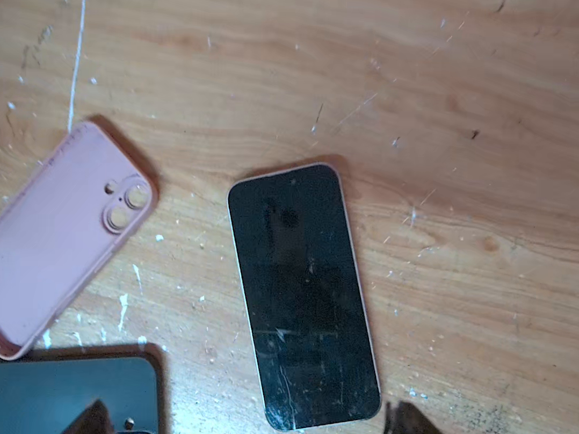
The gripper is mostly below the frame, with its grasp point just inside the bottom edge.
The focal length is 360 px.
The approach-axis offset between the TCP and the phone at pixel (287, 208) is 14 cm.
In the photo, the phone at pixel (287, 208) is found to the right of the gripper.
